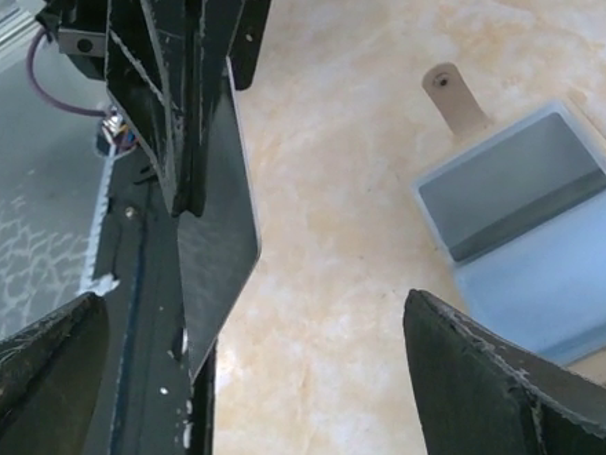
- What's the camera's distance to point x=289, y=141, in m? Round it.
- 0.45 metres
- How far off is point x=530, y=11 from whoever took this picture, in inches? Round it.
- 15 inches
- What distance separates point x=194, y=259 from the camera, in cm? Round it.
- 19 centimetres
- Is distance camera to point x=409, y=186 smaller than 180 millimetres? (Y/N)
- N
